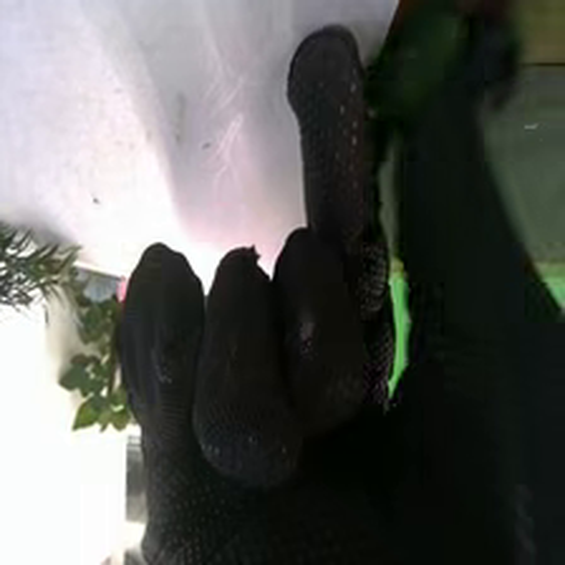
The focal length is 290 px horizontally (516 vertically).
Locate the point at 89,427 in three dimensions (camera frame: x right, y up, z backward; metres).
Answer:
(-1.903, -0.804, -2.748)

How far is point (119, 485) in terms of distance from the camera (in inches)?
122.43

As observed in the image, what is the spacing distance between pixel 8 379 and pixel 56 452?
539 millimetres

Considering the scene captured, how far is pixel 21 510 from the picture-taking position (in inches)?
95.51

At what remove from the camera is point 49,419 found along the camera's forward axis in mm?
2544

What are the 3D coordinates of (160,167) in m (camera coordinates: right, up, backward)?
(-0.067, 0.034, -0.153)

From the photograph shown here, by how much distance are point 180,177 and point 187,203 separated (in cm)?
2.5

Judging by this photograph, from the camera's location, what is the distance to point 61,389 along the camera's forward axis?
2619 millimetres

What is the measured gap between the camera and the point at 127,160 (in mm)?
148

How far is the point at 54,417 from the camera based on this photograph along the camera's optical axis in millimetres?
2574

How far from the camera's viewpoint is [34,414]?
2458 millimetres

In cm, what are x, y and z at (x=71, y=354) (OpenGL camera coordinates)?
(-201.6, -39.2, -266.9)

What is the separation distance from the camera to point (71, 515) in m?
2.724

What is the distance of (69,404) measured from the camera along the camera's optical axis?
266.4 centimetres
